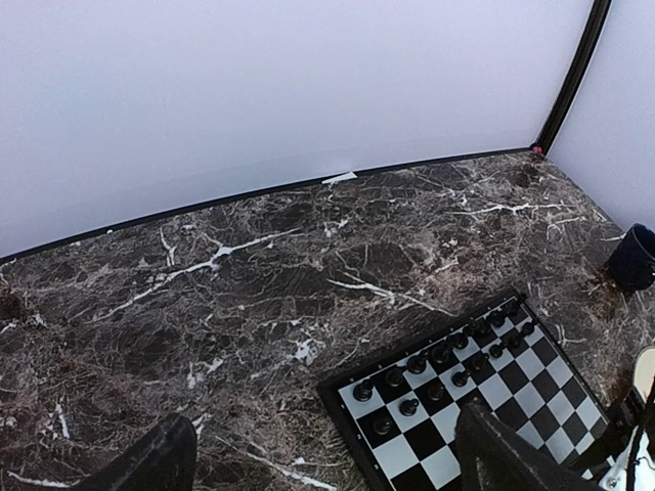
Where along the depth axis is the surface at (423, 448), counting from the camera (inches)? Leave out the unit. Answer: 10.6
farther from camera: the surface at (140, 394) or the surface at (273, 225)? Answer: surface at (273, 225)
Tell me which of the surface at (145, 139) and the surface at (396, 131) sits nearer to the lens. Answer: surface at (145, 139)
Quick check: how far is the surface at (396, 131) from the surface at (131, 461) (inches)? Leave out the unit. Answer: 22.6
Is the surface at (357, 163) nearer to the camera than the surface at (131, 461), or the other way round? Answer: surface at (131, 461)
